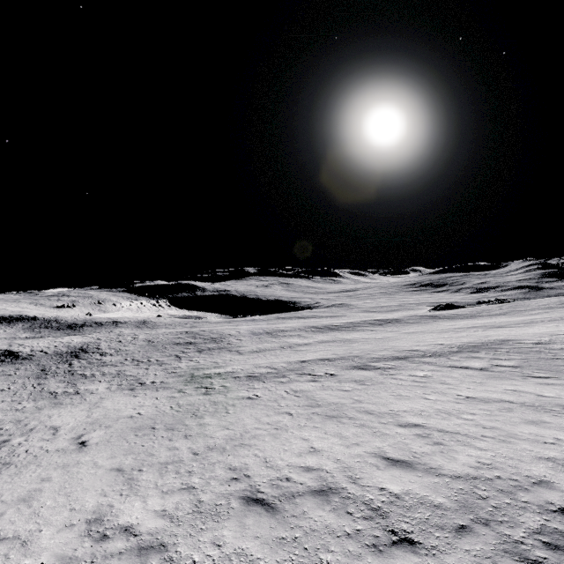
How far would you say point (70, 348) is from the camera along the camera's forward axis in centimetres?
4338

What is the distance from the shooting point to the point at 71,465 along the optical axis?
10.7m

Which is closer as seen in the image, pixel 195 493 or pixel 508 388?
pixel 195 493

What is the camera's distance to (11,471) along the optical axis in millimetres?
10938

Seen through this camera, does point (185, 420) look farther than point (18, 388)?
No

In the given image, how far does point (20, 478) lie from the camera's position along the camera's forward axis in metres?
10.1

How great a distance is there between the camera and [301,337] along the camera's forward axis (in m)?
45.6

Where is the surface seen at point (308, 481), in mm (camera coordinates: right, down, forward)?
(745, 5535, 7820)

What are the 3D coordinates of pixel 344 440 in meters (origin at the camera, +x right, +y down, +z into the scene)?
(2.22, 5.64, 10.05)

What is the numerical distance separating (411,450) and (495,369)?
11.4m

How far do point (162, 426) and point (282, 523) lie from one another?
952cm

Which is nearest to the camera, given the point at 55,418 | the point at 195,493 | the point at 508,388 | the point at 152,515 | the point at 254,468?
the point at 152,515

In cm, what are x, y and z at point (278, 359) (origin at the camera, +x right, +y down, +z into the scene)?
(-31, 794, 2870)

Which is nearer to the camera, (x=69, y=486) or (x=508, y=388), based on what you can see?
(x=69, y=486)

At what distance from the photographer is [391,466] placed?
8117 millimetres

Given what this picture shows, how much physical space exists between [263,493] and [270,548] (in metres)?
1.87

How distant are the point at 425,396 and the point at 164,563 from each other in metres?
12.1

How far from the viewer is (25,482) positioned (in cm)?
980

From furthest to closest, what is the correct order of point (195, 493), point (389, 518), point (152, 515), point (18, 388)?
point (18, 388) → point (195, 493) → point (152, 515) → point (389, 518)

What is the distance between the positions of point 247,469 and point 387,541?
4.62 meters

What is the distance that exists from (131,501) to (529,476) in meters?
10.5

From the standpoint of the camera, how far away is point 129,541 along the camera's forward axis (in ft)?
20.8

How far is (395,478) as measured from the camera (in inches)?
298
